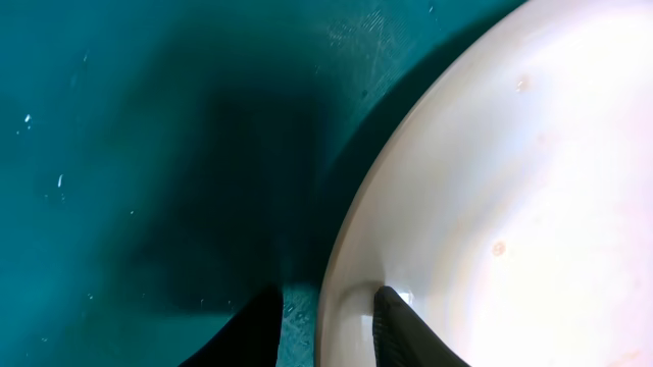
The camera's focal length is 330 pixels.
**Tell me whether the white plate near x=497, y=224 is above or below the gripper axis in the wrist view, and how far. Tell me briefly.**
19 millimetres up relative to the gripper axis.

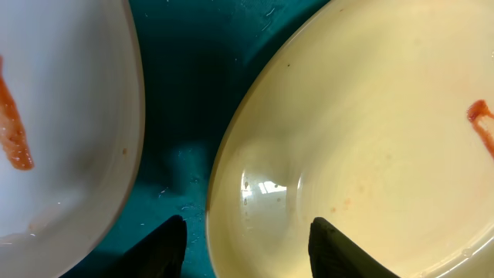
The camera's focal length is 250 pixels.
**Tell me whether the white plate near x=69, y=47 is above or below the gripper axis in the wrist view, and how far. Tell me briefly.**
64 millimetres up relative to the gripper axis.

